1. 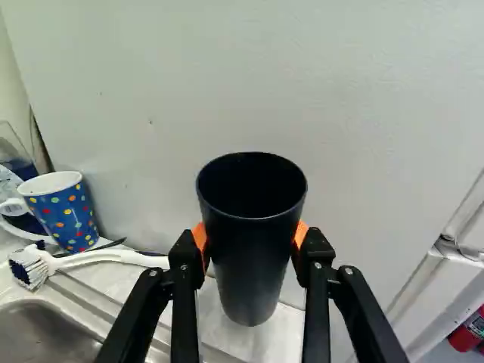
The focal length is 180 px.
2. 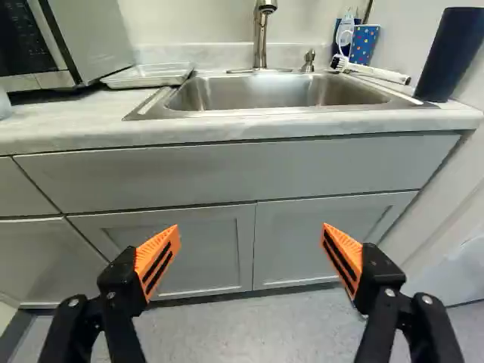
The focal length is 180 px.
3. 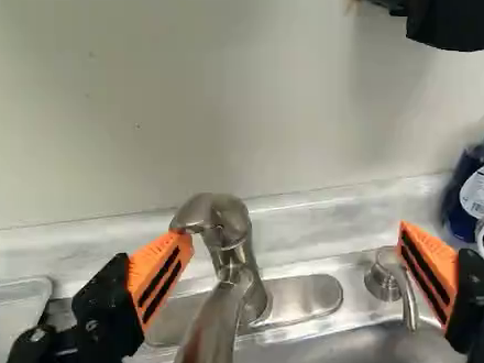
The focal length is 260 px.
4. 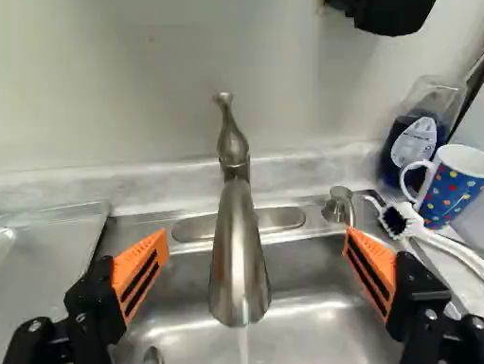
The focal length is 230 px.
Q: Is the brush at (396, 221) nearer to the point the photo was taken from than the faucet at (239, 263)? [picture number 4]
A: no
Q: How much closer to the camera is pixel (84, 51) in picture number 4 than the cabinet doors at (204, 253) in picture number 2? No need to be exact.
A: 0.26 metres
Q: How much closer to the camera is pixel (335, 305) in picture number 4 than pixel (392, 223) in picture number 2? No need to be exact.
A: 0.16 metres
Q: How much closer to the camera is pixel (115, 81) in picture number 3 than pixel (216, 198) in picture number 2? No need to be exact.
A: 0.15 metres
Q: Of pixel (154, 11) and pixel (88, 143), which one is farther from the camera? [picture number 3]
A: pixel (88, 143)
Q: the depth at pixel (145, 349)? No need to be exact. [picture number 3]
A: 0.35 metres
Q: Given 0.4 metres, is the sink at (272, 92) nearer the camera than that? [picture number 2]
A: no
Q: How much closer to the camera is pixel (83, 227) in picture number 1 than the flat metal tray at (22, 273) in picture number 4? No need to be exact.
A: 0.06 metres
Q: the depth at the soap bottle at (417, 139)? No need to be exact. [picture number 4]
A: 0.38 metres
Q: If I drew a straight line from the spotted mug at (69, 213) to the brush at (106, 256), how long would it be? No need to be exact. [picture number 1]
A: 0.10 metres
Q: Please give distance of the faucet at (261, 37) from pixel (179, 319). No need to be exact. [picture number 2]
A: 1.18 metres
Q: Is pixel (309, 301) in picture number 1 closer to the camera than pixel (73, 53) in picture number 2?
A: yes
